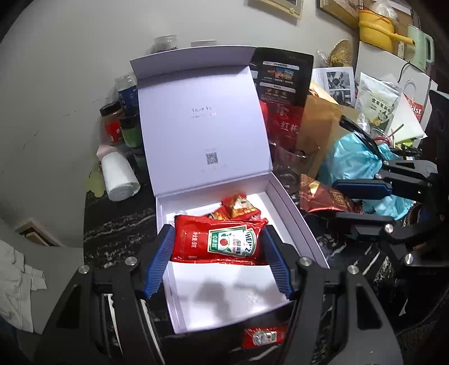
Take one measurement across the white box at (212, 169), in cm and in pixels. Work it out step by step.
True size ~ 22.6 cm
Edge pixels: (153, 189), (269, 150)
Size in pixels = sqrt((269 - 153)**2 + (189 - 150)**2) = 122 px
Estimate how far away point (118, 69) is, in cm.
32.2
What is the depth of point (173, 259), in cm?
10.8
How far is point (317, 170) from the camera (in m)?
0.335
